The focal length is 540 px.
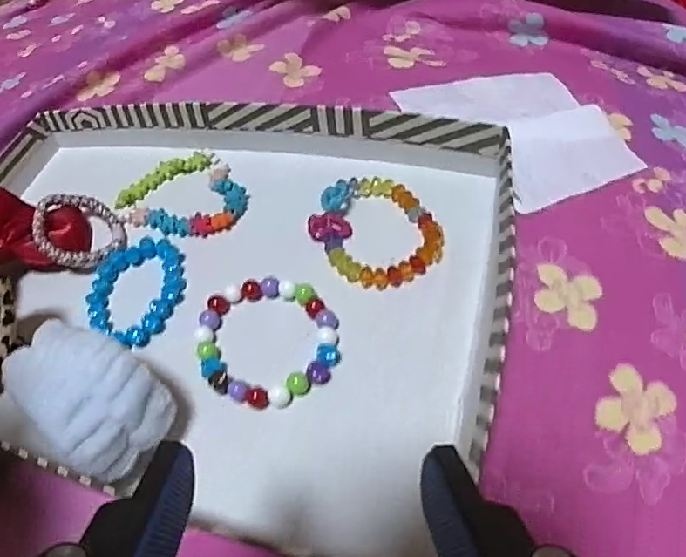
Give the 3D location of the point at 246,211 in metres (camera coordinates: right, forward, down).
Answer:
(-0.054, 0.294, -0.038)

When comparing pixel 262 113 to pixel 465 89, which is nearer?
pixel 262 113

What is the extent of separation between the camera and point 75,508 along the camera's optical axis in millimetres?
193

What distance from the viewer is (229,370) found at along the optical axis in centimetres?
23.1

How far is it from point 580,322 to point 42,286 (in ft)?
0.952

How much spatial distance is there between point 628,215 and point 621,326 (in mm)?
80

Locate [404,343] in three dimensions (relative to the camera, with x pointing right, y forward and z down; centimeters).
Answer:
(2.7, 23.2, 2.8)

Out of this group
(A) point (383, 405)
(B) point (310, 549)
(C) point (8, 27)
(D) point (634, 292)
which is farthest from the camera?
(C) point (8, 27)

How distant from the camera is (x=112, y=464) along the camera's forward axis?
0.180 metres

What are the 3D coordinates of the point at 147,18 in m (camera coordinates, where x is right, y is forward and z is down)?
(-0.216, 0.530, -0.302)

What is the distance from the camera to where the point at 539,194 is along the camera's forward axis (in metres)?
0.287

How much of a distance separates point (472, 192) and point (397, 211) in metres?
0.045

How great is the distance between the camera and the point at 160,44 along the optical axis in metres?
0.456

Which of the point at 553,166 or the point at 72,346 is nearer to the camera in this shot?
the point at 72,346

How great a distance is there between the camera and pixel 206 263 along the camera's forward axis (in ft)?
0.895

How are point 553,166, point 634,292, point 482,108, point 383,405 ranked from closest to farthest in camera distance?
1. point 383,405
2. point 634,292
3. point 553,166
4. point 482,108

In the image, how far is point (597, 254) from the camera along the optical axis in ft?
0.850

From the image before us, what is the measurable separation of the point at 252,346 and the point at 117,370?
0.068 meters

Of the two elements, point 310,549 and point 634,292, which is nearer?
point 310,549

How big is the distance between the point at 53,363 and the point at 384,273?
0.499 feet

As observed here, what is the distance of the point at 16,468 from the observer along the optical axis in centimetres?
20.6

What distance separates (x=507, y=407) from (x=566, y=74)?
293mm

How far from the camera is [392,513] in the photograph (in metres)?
0.186
